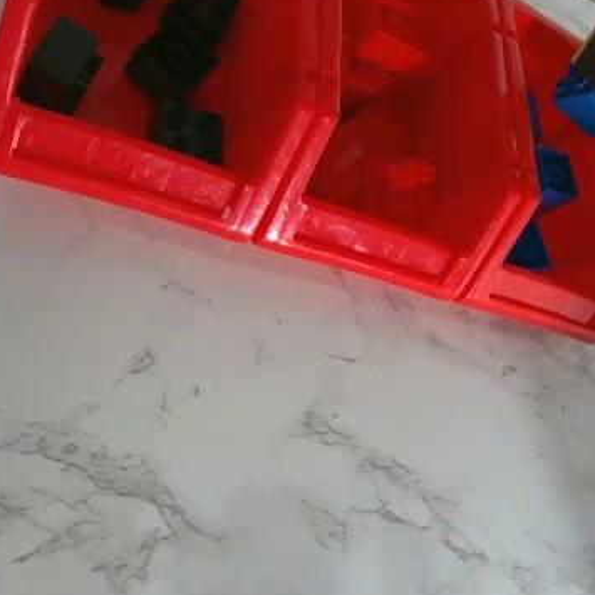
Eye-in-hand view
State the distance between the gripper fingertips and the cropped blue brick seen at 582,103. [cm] Around 32.7 centimeters, I'd say.
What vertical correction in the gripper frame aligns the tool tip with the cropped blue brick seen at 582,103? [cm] It's 3.7 centimeters down.
